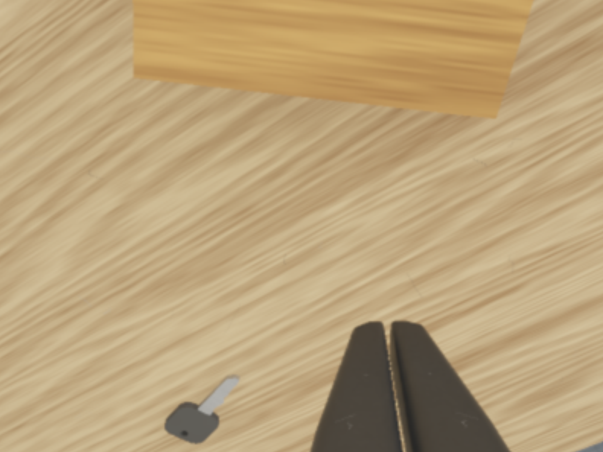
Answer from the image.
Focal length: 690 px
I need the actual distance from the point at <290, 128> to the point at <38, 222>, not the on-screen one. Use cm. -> 10.8 cm
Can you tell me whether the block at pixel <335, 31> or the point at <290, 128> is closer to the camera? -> the block at pixel <335, 31>
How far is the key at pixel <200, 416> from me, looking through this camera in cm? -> 33.3 cm
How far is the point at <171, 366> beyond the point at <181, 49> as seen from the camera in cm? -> 12.7 cm
